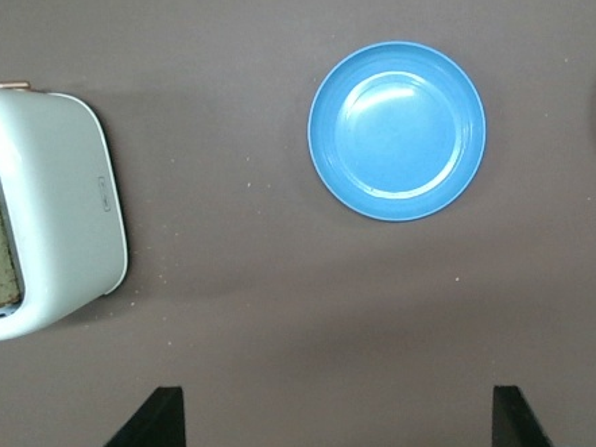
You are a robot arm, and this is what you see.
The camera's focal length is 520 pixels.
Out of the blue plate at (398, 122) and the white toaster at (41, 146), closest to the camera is the white toaster.
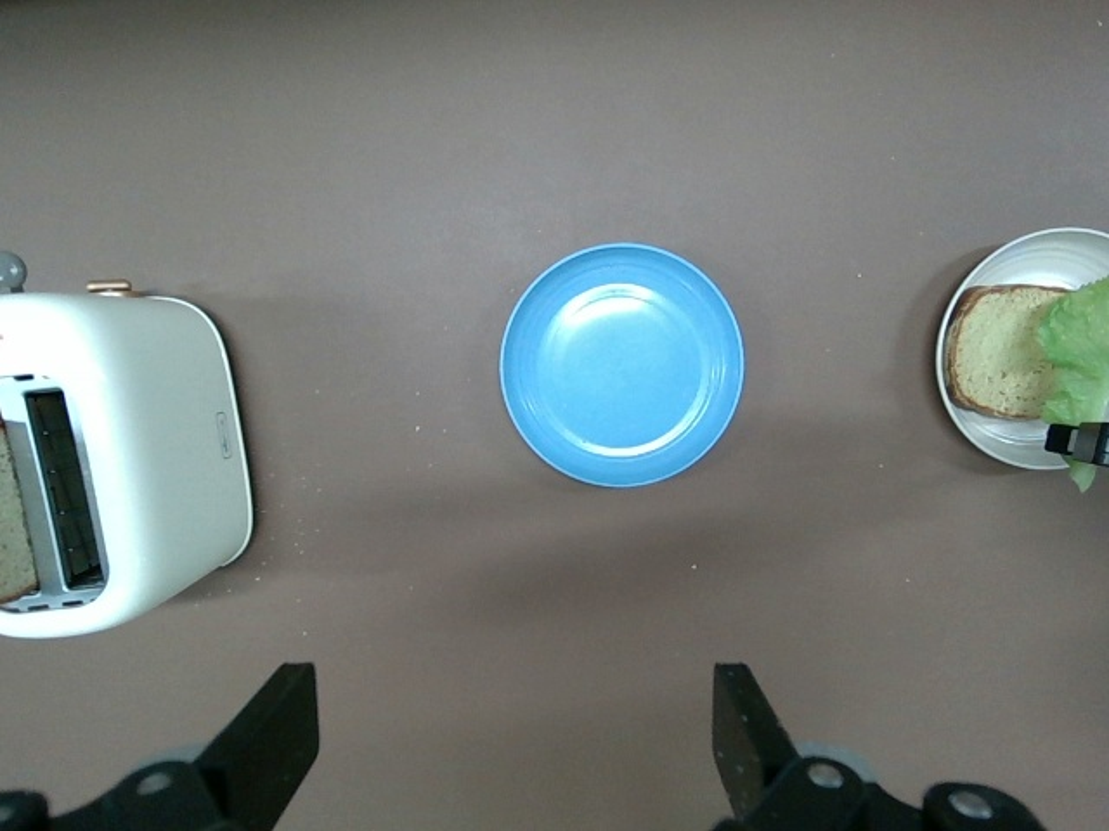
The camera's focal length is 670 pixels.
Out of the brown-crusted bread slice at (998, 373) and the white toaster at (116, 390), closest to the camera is the white toaster.
